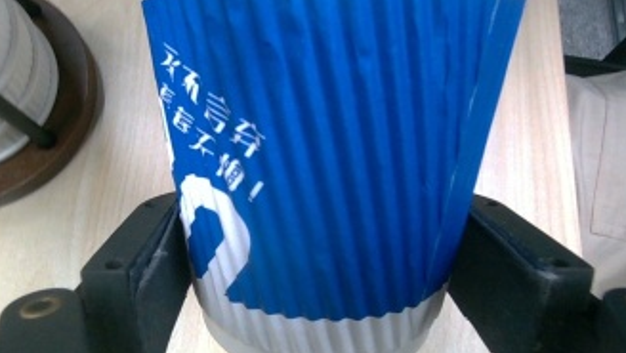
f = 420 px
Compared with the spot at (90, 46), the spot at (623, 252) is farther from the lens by 0.10 metres.
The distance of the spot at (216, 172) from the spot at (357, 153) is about 0.02 metres.
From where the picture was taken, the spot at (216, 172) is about 0.06 metres away.
